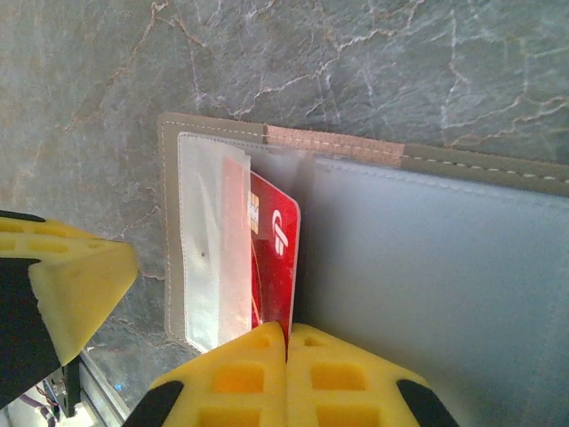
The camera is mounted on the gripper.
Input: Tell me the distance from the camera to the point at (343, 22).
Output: 9.1 centimeters.
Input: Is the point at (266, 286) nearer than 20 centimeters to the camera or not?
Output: Yep.
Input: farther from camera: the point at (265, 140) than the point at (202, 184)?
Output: Nope.
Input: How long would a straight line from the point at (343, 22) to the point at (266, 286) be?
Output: 7.4 centimeters.
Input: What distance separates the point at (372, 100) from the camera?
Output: 8.8 centimeters.
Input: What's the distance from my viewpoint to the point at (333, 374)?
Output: 7.2 centimeters.
